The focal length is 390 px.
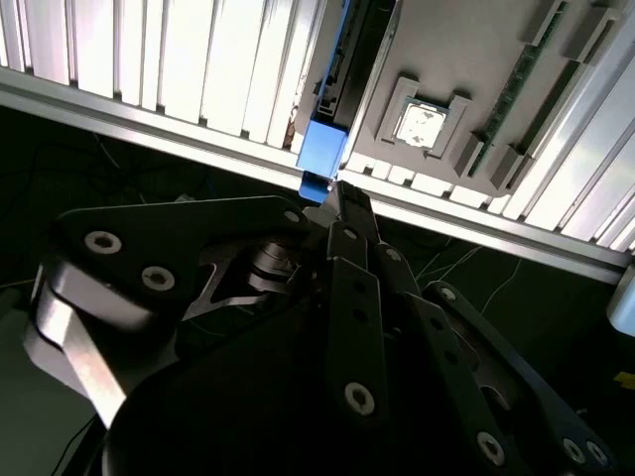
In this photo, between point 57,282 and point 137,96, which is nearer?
point 57,282

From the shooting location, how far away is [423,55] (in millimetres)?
308

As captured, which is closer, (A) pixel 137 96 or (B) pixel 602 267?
(A) pixel 137 96

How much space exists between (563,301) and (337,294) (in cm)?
169.5

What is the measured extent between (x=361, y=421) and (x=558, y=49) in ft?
1.12

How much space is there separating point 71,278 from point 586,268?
1.539 ft

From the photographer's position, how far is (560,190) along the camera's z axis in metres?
0.37

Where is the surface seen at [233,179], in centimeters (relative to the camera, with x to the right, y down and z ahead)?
(-27.4, -18.7, 130.3)

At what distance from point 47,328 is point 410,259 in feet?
4.62

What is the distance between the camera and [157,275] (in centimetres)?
7.5

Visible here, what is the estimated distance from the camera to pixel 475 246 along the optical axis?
1384 mm

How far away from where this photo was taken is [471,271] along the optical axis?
144.0 centimetres

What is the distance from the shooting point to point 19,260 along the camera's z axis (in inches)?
60.83

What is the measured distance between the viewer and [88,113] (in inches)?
14.37

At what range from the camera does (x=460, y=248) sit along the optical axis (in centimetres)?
139.1

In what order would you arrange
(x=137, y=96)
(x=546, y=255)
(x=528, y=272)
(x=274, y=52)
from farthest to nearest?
(x=528, y=272)
(x=546, y=255)
(x=137, y=96)
(x=274, y=52)

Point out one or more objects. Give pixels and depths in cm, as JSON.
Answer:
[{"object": "ribbed aluminium worktop", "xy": [180, 59], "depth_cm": 33.4}, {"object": "processor chip", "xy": [417, 121], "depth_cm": 32.5}, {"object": "grey fixture plate", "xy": [466, 41], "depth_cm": 30.1}, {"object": "disk", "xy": [324, 144], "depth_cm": 19.8}, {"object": "green memory stick", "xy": [521, 64], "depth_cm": 29.8}]

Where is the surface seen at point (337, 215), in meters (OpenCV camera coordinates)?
(0.008, -0.008, 0.145)
